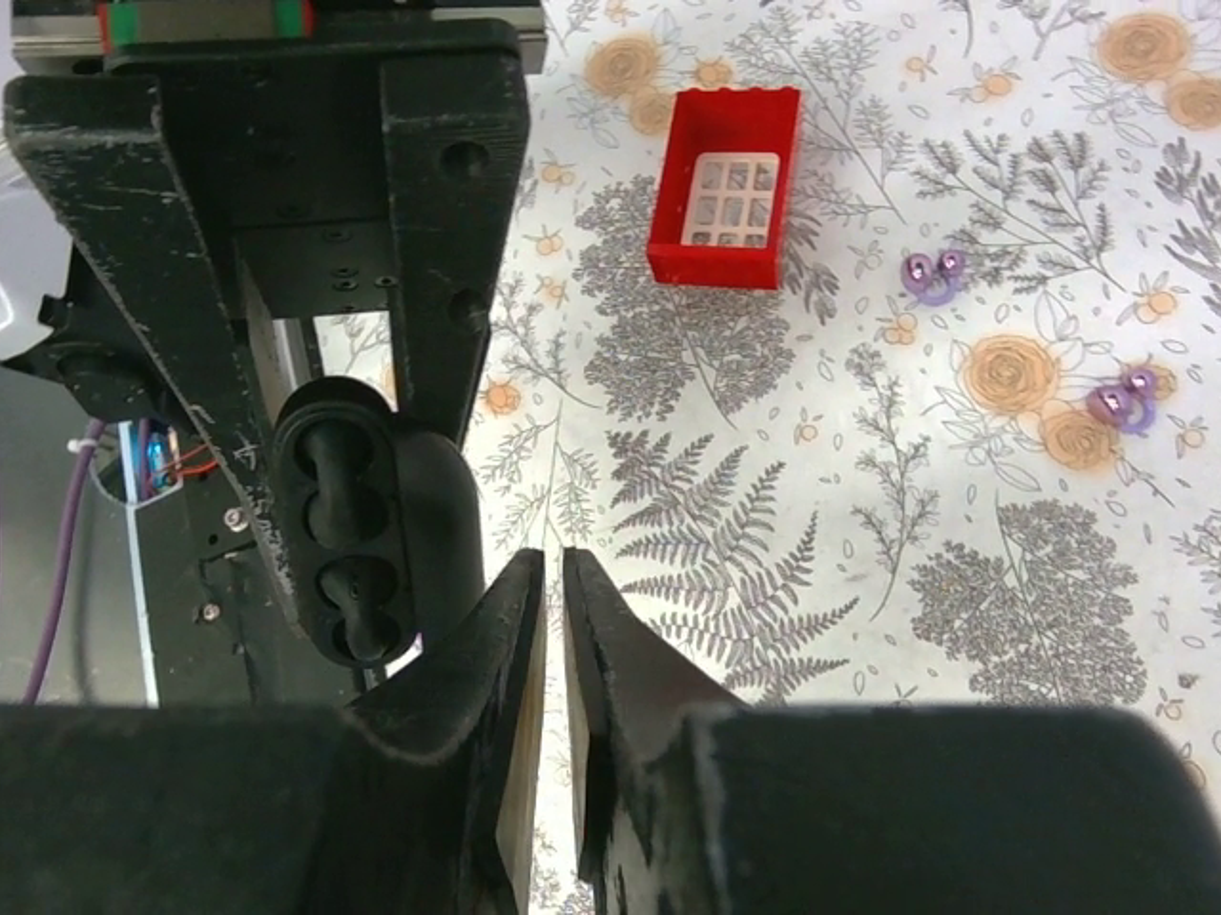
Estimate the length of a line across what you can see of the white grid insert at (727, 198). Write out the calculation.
Physical size: about 4.3 cm
Edge pixels: (692, 193), (771, 205)
Size in the image = sqrt((771 - 692)^2 + (205 - 193)^2) = 80 px
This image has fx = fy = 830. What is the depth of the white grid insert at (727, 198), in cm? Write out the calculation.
Distance from the camera = focal length * physical size / size in the image = 830 * 4.3 / 80 = 44.6 cm
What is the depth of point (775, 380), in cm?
41.0
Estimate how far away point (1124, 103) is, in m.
0.396
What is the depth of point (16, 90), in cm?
11.2
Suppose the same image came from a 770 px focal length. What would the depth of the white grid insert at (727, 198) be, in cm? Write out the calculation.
Distance from the camera = focal length * physical size / size in the image = 770 * 4.3 / 80 = 41.4 cm
